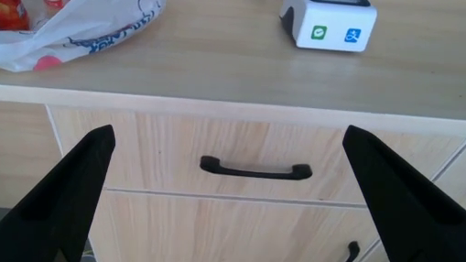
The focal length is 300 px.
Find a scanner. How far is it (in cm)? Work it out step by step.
Pixel: (329, 20)
Endpoints: (281, 9), (376, 17)
Apparent size = √((376 - 281)² + (17 - 9)²) = 95 px
Actual size ≈ 12.8 cm
Depth = focal length · actual size / apparent size = 300 · 12.8 / 95 = 40.4 cm
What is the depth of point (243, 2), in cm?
51.3
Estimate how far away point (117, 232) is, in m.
0.454
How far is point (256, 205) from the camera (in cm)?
40.8
